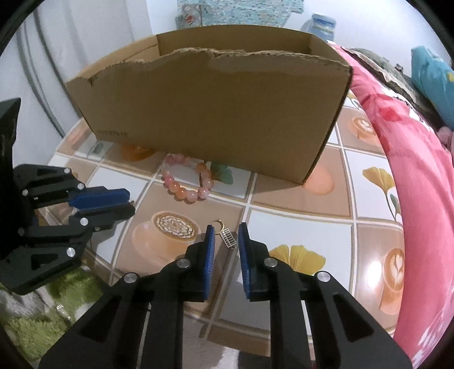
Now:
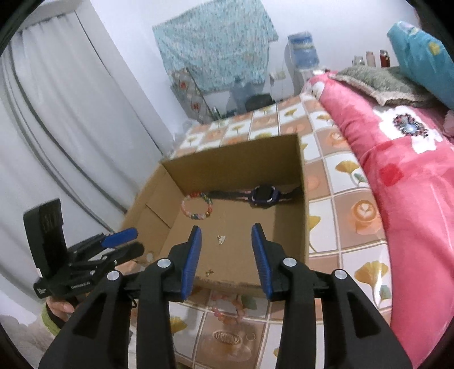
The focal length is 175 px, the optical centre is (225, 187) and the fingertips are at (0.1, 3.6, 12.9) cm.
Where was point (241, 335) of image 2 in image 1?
[200, 223]
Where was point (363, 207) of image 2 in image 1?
[364, 123]
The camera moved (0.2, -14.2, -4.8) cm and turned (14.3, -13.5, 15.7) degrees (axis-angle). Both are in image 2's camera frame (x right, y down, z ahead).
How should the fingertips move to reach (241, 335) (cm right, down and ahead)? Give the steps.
Same point in image 1: (200, 223)
Lens distortion: too large to triangulate
Depth: about 17.6 cm
Right of the camera: about 2.3 cm
Down from the camera: about 20.4 cm
Offset = (right, down, depth) - fingertips = (2.3, 20.4, 17.6) - (0.1, 3.6, 12.9) = (2.2, 16.8, 4.7) cm
Would the fingertips close on that exact spot? no
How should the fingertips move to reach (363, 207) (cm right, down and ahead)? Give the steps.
Same point in image 1: (364, 123)
Lens distortion: too large to triangulate
Depth: about 20.7 cm
Right of the camera: about 21.6 cm
Down from the camera: about 3.1 cm
Offset = (right, down, depth) - fingertips = (21.6, 3.1, 20.7) - (0.1, 3.6, 12.9) = (21.5, -0.5, 7.8) cm
Would the fingertips close on that exact spot? no
